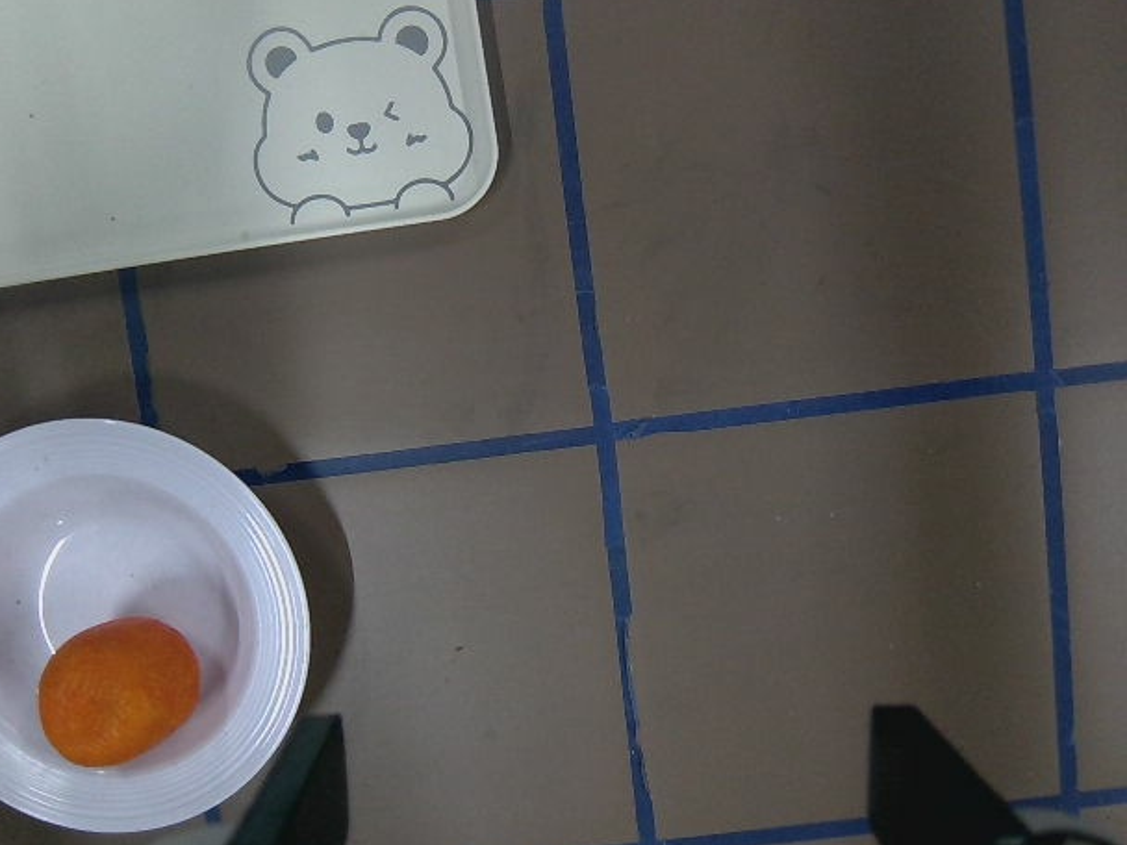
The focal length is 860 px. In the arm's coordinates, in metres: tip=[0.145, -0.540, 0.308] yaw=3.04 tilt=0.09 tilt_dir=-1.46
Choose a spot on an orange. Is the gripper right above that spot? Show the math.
Orange: pixel (119, 686)
Going straight down, the gripper lands at: (572, 508)
Offset right in the picture ≈ -0.225 m
Offset up in the picture ≈ -0.076 m
Picture right, in the arm's axes = (cos(yaw), sin(yaw)) = (cos(3.04), sin(3.04)) = (-0.995, 0.101)
Picture up, in the arm's axes = (-sin(yaw), cos(yaw)) = (-0.101, -0.995)
Move = offset right × picture right + offset up × picture up = -0.225 × (-0.995, 0.101) + (-0.076) × (-0.101, -0.995) = (0.232, 0.053) m
Target = tip + move = (0.145, -0.540) + (0.232, 0.053) = (0.377, -0.487) m
Length of the move = √(0.232² + 0.053²) = 0.238 m
Lined up (within 0.02 m)? 0.238 ≥ 0.02, so no
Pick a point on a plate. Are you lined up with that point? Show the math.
Plate: pixel (78, 521)
Going straight down, the gripper lands at: (572, 508)
Offset right in the picture ≈ -0.269 m
Offset up in the picture ≈ 0.000 m
Picture right, in the arm's axes = (cos(yaw), sin(yaw)) = (cos(3.04), sin(3.04)) = (-0.995, 0.101)
Picture up, in the arm's axes = (-sin(yaw), cos(yaw)) = (-0.101, -0.995)
Move = offset right × picture right + offset up × picture up = -0.269 × (-0.995, 0.101) + 0.000 × (-0.101, -0.995) = (0.268, -0.027) m
Target = tip + move = (0.145, -0.540) + (0.268, -0.027) = (0.413, -0.567) m
Length of the move = √(0.268² + (-0.027)²) = 0.269 m
Lined up (within 0.02 m)? 0.269 ≥ 0.02, so no
